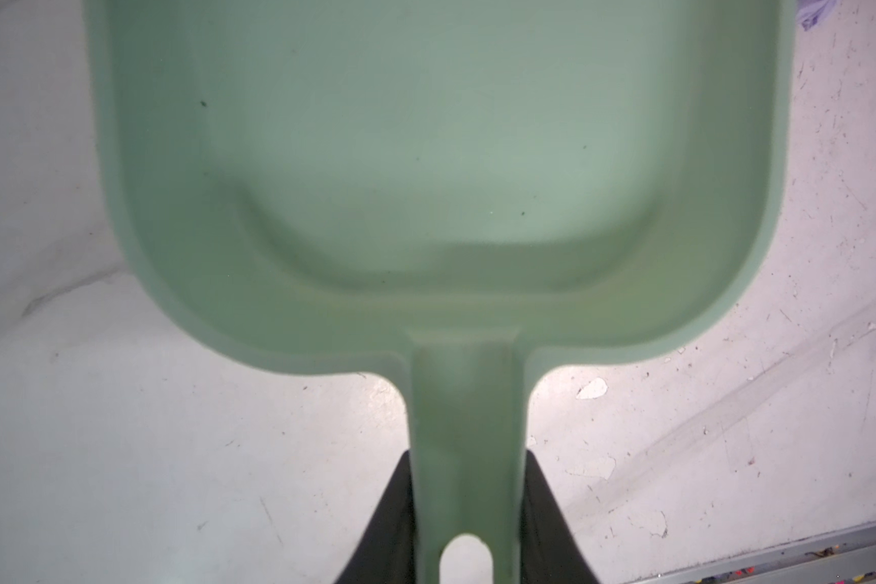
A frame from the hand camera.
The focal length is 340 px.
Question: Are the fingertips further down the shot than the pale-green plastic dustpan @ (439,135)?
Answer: yes

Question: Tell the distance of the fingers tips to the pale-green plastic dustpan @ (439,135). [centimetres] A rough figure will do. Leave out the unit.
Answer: 9

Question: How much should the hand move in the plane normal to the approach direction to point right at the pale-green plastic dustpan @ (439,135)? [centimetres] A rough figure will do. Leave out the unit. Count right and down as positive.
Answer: [-1, -8]

